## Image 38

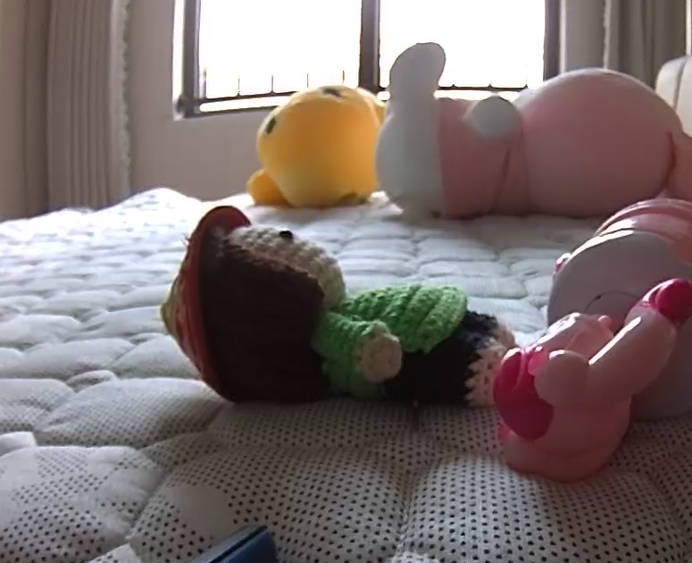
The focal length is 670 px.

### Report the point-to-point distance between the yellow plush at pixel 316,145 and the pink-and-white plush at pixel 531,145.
about 36.7 centimetres

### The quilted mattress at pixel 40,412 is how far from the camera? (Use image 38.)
about 24.0 centimetres

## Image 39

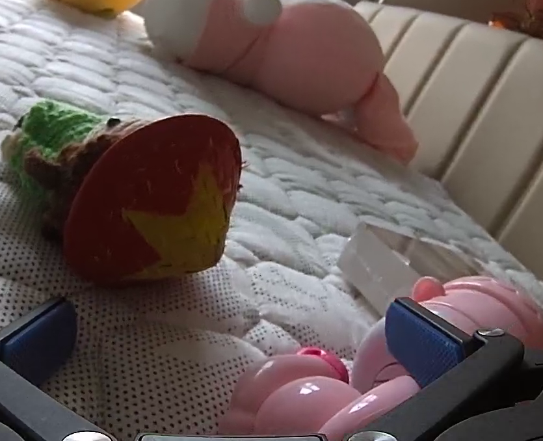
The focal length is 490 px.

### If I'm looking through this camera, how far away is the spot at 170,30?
about 67.2 centimetres

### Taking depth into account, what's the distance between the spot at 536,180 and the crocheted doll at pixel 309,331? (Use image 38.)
about 64.7 centimetres

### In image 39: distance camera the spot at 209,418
about 14.0 centimetres

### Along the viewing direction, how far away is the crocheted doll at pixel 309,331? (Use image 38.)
about 22.5 centimetres

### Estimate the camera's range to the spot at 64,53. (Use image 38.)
about 220.8 centimetres

